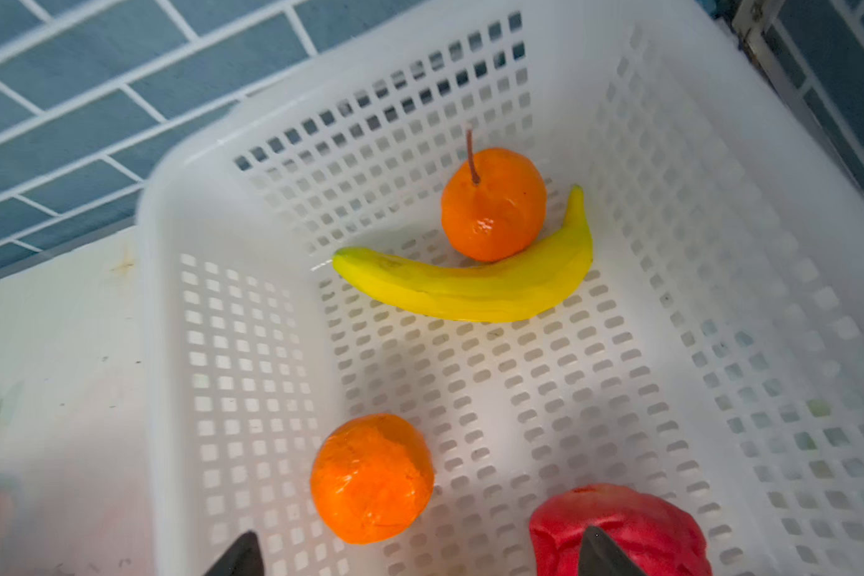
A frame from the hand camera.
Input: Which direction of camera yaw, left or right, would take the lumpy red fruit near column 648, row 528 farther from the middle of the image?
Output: left
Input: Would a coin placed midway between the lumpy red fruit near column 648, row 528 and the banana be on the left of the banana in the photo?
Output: no
